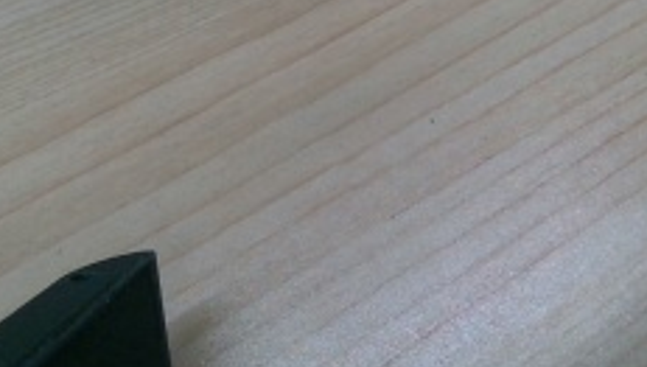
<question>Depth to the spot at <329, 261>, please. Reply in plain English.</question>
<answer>The spot at <329, 261> sits about 0.145 metres away.</answer>
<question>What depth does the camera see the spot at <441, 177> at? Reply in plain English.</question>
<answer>Roughly 0.154 metres from the viewpoint.</answer>
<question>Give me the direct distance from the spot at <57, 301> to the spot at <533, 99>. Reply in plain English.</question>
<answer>It comes to 0.130 metres.</answer>
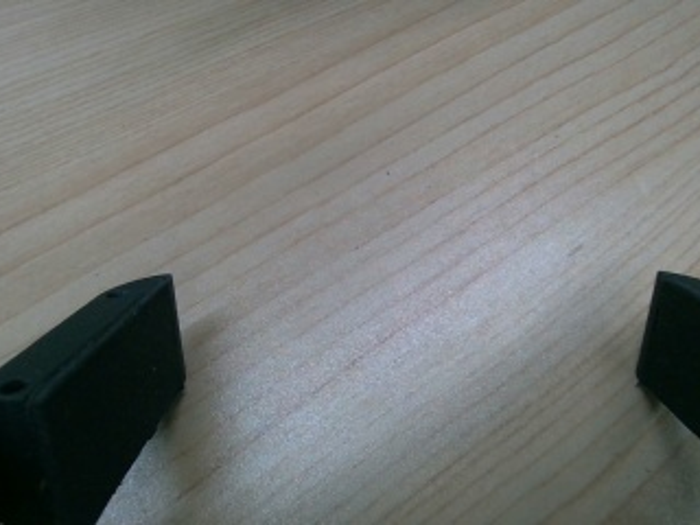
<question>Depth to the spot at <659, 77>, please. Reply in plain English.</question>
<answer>The spot at <659, 77> sits about 0.185 metres away.</answer>
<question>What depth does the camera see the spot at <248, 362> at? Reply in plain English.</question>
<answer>Roughly 0.135 metres from the viewpoint.</answer>
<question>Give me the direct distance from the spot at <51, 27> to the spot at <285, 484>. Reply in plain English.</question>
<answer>It comes to 0.205 metres.</answer>
